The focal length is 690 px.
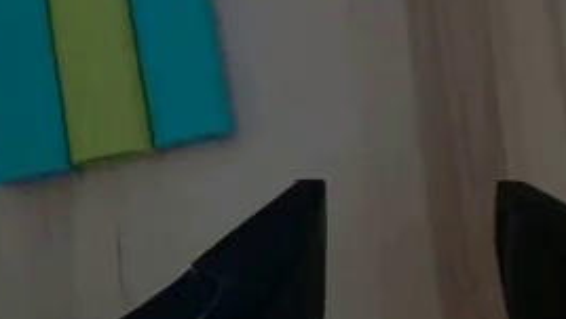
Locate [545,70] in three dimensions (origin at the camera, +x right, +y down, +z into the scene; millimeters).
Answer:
(87, -29, 218)

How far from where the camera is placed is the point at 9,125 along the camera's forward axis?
21.5 cm

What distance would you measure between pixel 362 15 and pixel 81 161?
100mm

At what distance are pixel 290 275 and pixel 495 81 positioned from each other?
0.541 ft

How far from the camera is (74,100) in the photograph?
21.4 centimetres

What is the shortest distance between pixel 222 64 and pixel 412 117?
6.5 cm

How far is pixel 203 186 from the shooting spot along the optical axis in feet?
0.73

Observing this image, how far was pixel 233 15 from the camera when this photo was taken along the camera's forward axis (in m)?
0.23

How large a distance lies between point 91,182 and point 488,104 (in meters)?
0.13

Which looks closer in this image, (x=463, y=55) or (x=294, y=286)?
(x=294, y=286)

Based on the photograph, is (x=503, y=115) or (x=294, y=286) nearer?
(x=294, y=286)

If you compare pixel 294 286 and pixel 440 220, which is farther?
pixel 440 220

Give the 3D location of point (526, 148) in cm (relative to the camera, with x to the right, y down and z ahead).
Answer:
(7.9, -0.3, 21.5)

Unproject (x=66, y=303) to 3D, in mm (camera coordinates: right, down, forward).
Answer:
(-65, 43, 221)

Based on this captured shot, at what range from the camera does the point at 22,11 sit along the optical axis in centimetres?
21.8

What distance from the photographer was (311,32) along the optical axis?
0.23m

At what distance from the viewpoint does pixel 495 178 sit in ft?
0.71

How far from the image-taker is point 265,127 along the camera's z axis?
0.730 ft

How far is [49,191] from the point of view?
22.5 centimetres

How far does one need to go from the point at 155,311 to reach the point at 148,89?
0.15 m

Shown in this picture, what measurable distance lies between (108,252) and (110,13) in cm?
7.4
